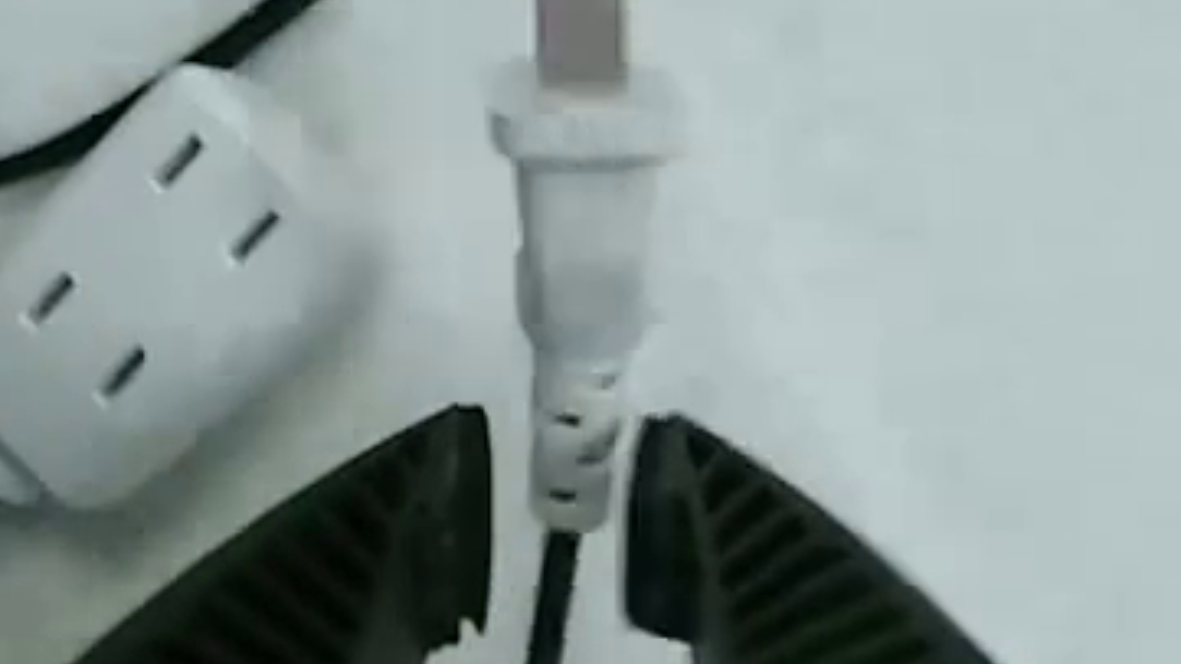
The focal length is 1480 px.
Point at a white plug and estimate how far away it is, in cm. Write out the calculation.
Location: (175, 279)
Opposite edges: (46, 209), (240, 404)
Span in pixels = √((240 - 46)² + (404 - 209)²) = 275 px
Real span ≈ 3.0 cm
Depth = focal length · real span / span in pixels = 1480 · 3.0 / 275 = 16.1 cm
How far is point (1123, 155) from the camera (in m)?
0.170
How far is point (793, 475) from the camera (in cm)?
17.4
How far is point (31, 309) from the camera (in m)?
0.163
